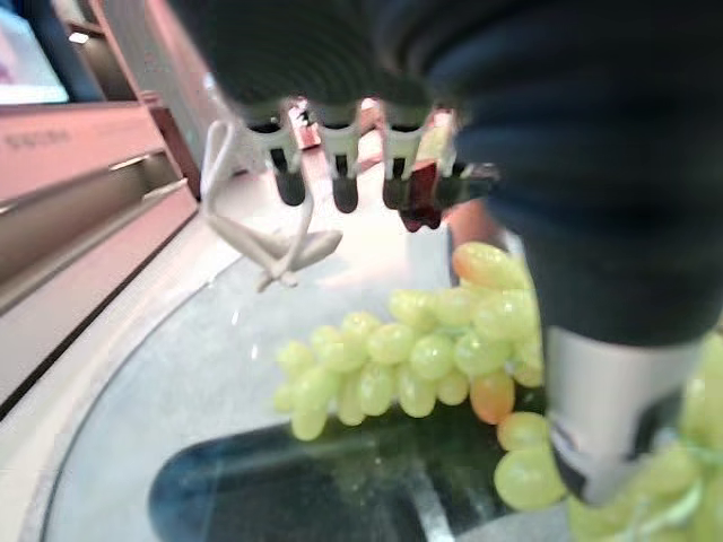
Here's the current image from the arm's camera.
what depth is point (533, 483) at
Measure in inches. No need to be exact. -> It's roughly 6 in from the lens.
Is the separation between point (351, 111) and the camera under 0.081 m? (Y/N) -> N
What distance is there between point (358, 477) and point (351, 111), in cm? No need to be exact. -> Around 17 cm.
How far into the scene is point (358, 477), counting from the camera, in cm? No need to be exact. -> 19 cm from the camera.
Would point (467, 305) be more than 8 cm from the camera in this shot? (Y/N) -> Y
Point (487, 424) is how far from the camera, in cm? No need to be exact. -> Around 19 cm.
